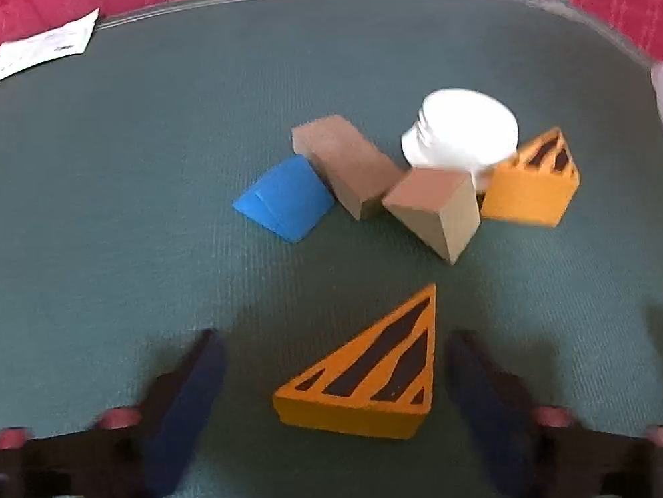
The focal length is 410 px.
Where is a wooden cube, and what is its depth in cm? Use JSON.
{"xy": [435, 201], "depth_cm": 15.5}
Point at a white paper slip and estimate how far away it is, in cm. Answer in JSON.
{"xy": [61, 42], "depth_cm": 33.5}
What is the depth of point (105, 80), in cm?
27.6
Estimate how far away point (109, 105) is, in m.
0.250
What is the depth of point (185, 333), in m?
0.141
